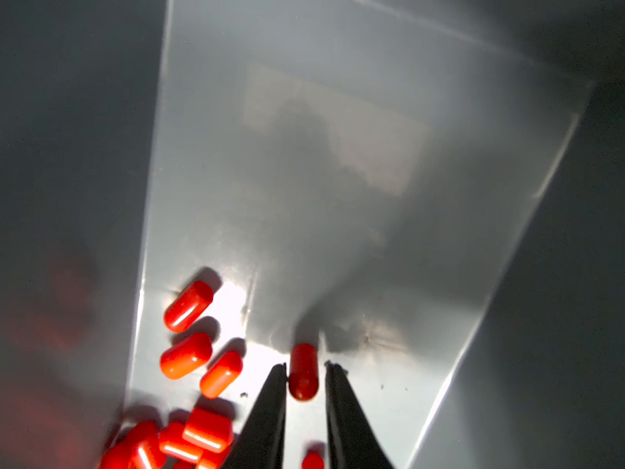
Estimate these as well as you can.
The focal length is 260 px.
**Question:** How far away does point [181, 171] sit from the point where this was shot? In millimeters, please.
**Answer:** 86 millimeters.

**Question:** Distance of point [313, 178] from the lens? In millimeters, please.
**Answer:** Maybe 87 millimeters.

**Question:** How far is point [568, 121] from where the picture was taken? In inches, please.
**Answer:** About 3.3 inches.

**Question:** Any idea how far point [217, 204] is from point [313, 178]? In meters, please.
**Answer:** It's about 0.033 meters.

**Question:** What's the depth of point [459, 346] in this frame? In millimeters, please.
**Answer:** It's about 106 millimeters away.

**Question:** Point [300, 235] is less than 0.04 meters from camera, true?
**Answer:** Nope

